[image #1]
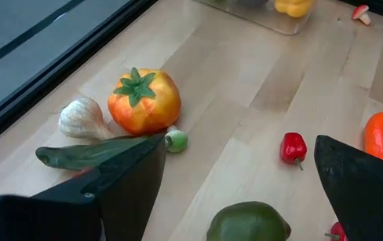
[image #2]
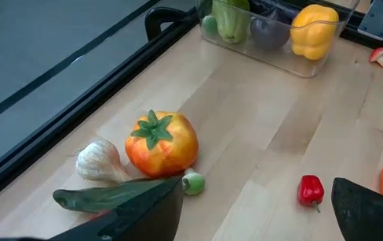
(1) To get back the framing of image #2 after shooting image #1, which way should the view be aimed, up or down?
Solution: up
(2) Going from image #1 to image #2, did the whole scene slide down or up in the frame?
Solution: down
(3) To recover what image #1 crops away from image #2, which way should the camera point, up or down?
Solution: up
